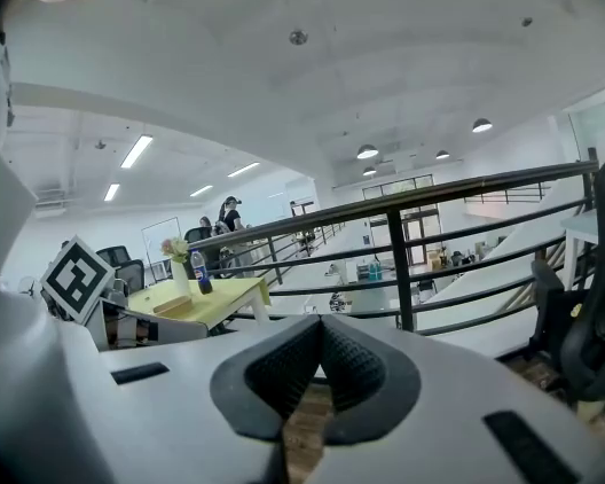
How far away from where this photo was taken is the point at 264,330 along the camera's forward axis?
0.081 metres

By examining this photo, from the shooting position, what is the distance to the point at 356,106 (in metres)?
3.193

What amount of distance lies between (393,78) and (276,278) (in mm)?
4383

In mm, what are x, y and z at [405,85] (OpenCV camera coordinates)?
(2127, -3347, 2475)

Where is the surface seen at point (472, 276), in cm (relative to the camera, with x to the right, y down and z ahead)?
(224.8, 50.7, 166.9)

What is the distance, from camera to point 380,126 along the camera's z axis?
4.004 m

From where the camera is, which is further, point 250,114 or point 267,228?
point 250,114

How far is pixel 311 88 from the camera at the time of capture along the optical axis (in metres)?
2.586

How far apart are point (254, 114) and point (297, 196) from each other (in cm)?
339.3

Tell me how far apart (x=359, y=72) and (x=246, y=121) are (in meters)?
2.272

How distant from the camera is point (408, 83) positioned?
2.398 metres

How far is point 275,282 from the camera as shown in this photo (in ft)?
8.382

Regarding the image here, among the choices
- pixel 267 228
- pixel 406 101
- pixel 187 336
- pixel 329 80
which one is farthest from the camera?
pixel 406 101

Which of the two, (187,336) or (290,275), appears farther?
(290,275)

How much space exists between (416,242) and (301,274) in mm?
2615

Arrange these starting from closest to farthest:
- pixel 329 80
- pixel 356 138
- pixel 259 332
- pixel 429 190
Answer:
pixel 259 332 → pixel 429 190 → pixel 329 80 → pixel 356 138

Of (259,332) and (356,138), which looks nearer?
(259,332)

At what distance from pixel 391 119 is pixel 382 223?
164.52 inches

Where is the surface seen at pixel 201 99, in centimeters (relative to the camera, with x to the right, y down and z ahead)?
(-115.8, -153.9, 142.5)

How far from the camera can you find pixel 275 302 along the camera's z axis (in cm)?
220.2

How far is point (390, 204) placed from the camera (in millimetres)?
677

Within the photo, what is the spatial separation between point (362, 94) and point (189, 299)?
172.46 inches

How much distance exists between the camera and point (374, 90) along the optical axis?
2.681m
